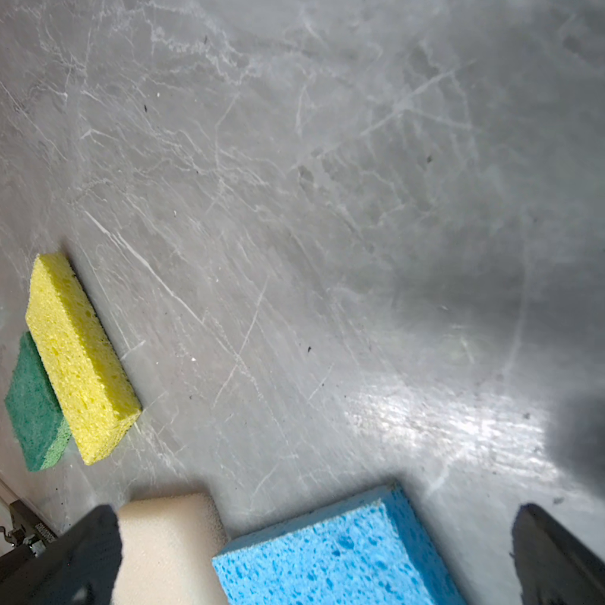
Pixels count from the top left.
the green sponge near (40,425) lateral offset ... left 0.221 meters
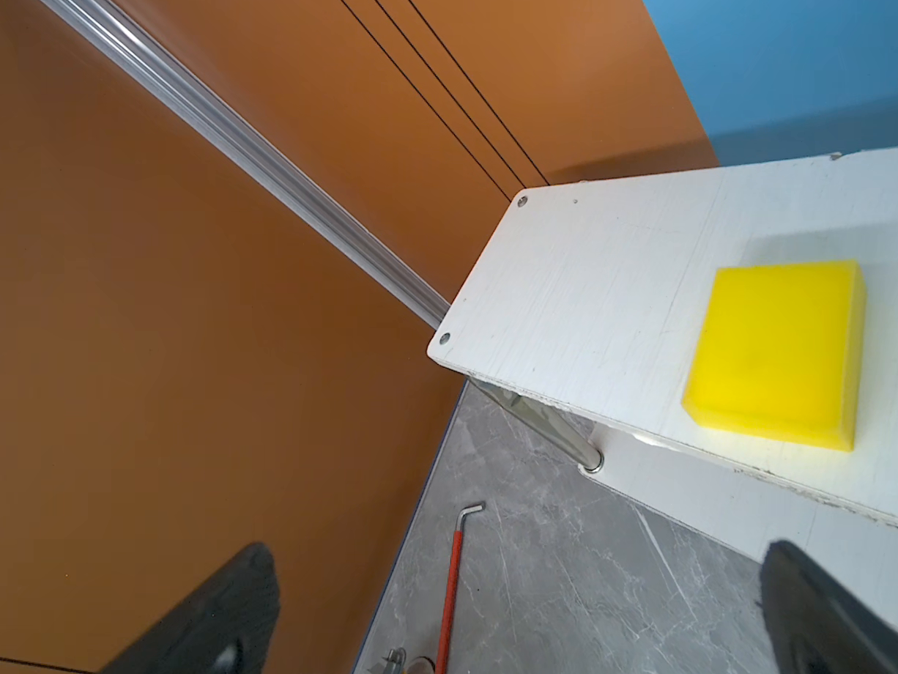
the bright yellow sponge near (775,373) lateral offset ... right 0.121 meters
